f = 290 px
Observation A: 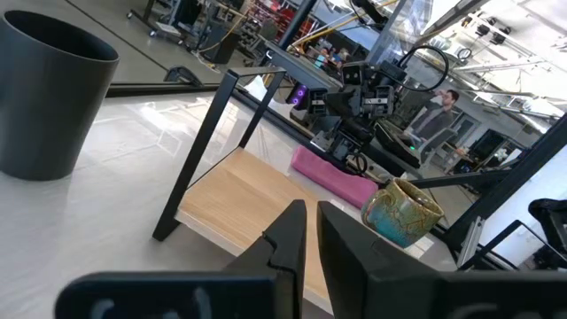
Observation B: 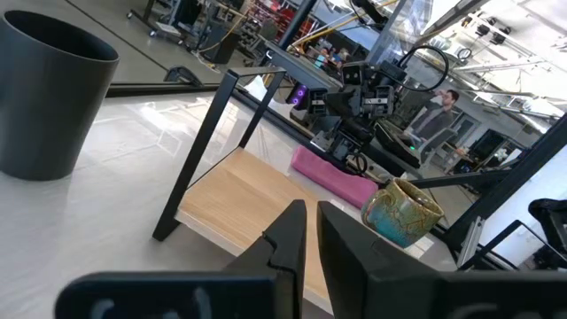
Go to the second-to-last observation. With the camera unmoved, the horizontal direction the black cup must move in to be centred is right.
